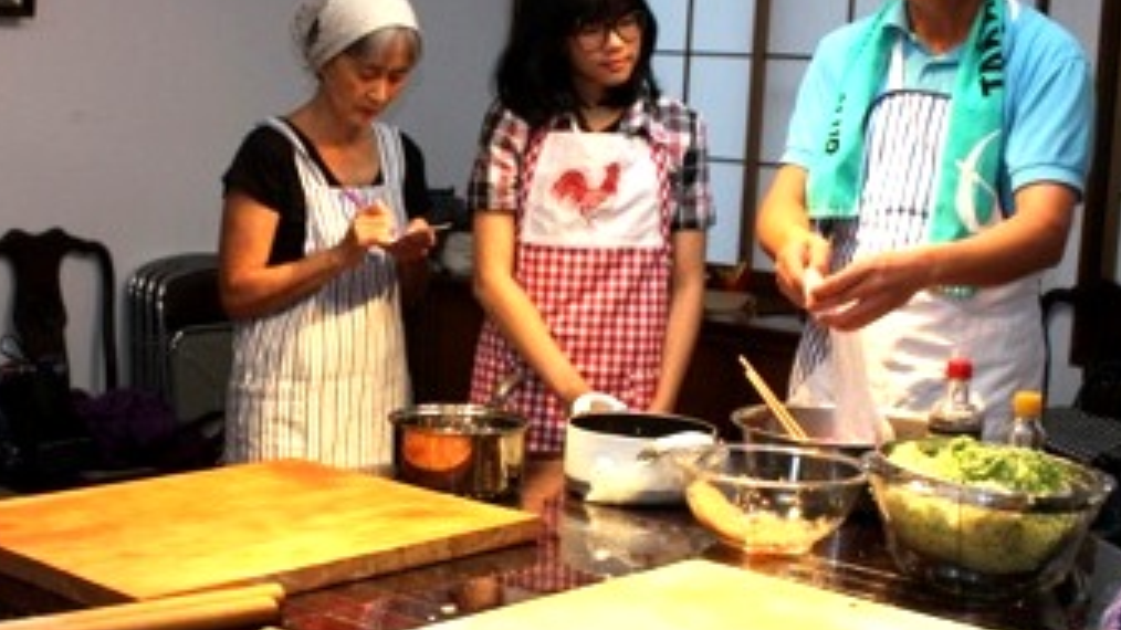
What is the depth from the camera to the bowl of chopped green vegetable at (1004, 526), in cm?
168.0
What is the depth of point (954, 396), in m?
1.938
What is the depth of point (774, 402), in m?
2.001
